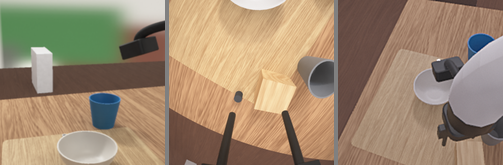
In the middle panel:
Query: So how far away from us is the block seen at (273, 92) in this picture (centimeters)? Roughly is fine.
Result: Around 21 cm.
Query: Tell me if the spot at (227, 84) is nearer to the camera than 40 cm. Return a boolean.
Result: True
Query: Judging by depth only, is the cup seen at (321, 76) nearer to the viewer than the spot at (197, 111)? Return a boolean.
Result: True
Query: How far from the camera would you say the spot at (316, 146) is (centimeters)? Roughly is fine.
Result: About 36 cm from the camera.
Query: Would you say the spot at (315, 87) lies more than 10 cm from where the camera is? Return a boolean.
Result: True
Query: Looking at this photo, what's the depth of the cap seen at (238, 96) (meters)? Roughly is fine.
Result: I'd estimate 0.26 m.
